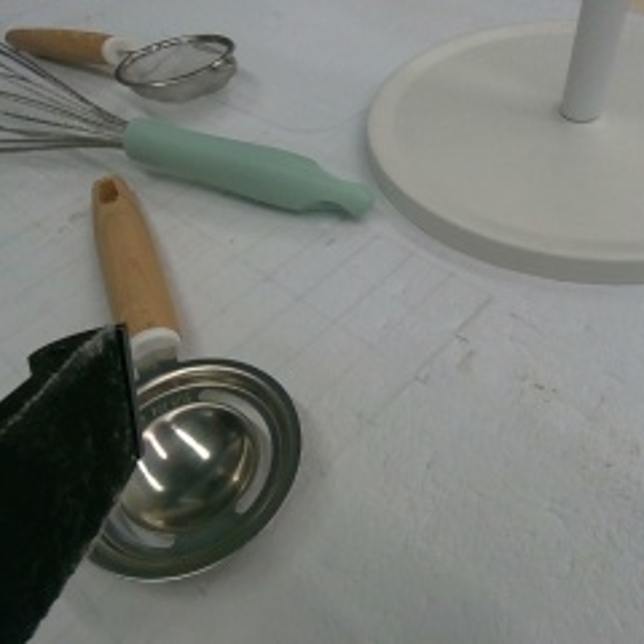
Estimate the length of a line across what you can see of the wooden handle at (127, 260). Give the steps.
True span ≈ 2.3 cm
Edge pixels: (101, 268), (158, 252)
Span in the image = √((158 - 101)² + (268 - 252)²) = 59 px
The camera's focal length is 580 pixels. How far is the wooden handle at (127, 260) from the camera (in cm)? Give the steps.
Distance = focal length × true span / span in the image = 580 × 2.3 / 59 = 22.6 cm
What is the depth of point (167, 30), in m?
0.418
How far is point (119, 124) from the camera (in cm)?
33.2
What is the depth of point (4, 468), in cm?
6.0
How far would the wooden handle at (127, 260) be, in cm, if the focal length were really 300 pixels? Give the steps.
Distance = focal length × true span / span in the image = 300 × 2.3 / 59 = 11.7 cm
